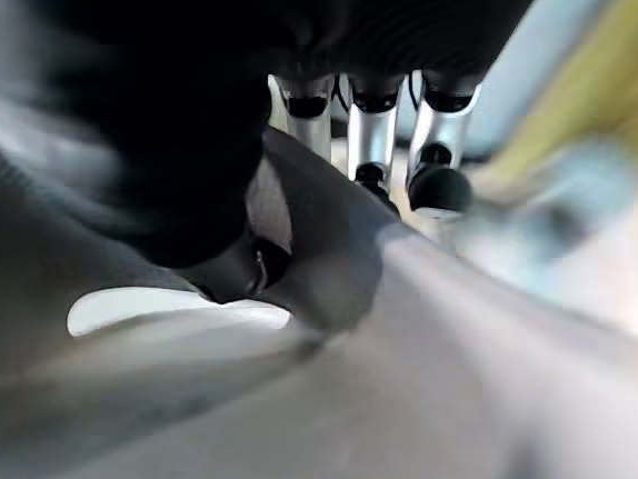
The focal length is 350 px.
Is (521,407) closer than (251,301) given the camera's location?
Yes

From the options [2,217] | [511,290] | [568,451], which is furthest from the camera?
[2,217]

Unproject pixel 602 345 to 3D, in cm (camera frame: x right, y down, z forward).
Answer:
(6.4, 2.4, 8.1)

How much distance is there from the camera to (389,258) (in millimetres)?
90

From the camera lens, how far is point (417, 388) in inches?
3.31

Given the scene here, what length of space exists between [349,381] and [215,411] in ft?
0.12

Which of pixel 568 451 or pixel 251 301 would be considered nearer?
pixel 568 451

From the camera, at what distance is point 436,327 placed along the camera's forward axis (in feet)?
0.28

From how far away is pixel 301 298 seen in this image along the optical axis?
0.333 ft

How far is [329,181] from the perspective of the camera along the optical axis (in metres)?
0.09

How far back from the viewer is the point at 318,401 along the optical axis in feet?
0.28

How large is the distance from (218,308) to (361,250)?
0.07 metres

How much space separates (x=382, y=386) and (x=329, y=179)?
55mm

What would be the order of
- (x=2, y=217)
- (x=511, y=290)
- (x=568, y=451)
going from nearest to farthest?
(x=568, y=451) → (x=511, y=290) → (x=2, y=217)

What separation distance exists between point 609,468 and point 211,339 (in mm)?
99

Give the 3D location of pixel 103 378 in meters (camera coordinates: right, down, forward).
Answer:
(-0.064, 0.041, 0.098)

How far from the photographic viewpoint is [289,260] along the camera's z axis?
3.87 inches

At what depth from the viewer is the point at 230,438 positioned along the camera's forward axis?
0.249 feet

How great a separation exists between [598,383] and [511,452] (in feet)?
0.07

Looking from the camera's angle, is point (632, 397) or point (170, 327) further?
point (170, 327)

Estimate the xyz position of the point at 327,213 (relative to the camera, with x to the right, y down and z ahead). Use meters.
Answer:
(0.002, -0.007, 0.094)

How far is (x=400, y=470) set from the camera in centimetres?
7.8
